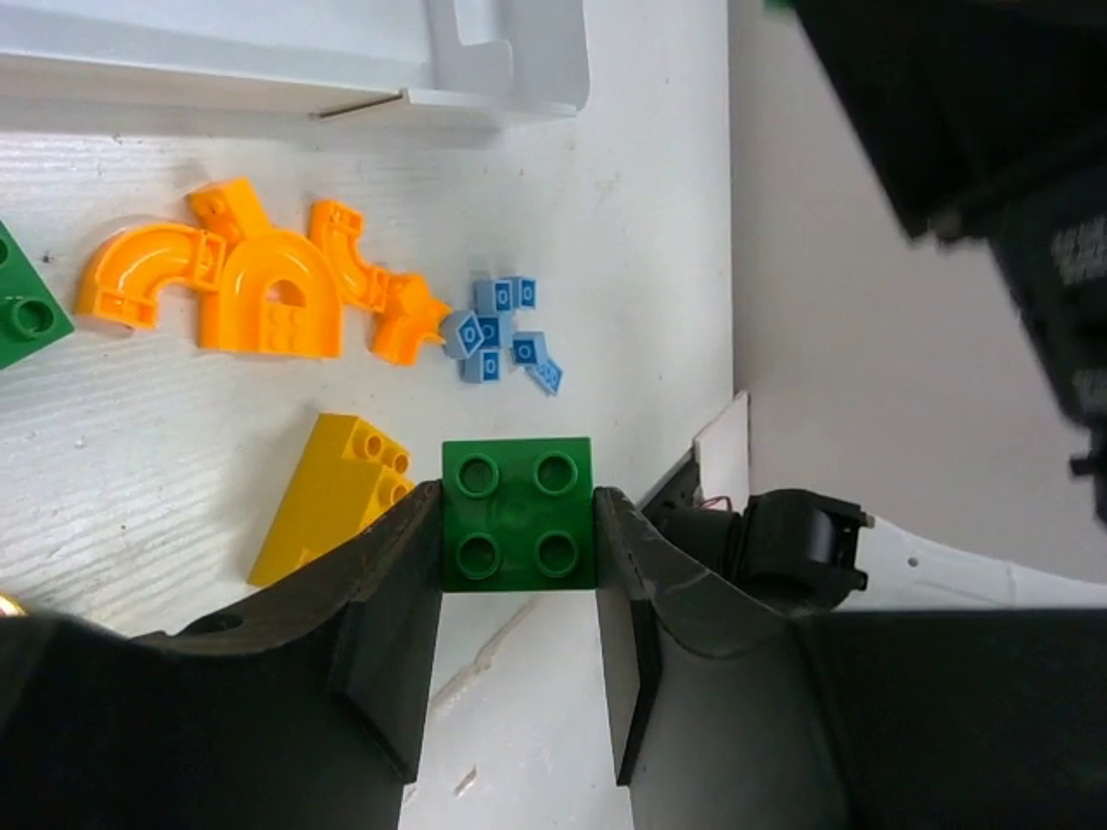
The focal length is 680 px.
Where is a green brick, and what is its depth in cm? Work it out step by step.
Position in the image: (516, 535)
Edge pixels: (515, 441), (519, 590)
Size in the image = √((519 - 515)² + (590 - 441)²) = 149 px
Real size ≈ 3.1 cm
Distance from the camera = focal length · real size / size in the image = 680 · 3.1 / 149 = 14.1 cm
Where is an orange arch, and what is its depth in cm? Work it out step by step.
Position in the image: (147, 258)
Edge pixels: (138, 327), (164, 223)
Size in the image = √((164 - 138)² + (327 - 223)²) = 107 px
Real size ≈ 2.9 cm
Distance from the camera = focal length · real size / size in the image = 680 · 2.9 / 107 = 18.4 cm
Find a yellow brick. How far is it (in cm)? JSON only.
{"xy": [348, 479], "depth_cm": 22.2}
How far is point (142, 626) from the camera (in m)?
0.191
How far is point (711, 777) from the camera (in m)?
0.059
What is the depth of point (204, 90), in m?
0.174
